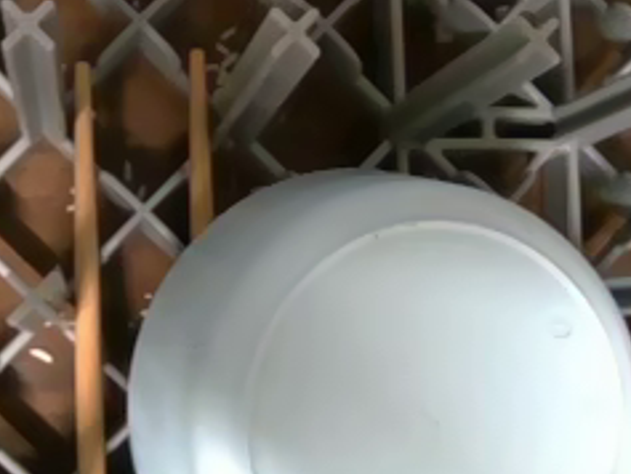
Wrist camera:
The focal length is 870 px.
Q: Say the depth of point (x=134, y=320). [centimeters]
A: 24.6cm
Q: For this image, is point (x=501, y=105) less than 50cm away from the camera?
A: Yes
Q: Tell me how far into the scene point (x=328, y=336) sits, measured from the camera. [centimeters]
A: 17.1cm
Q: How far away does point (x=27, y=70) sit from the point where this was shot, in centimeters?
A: 18.2cm
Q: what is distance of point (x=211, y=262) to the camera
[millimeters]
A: 191mm
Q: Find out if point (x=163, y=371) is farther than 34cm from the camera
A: No
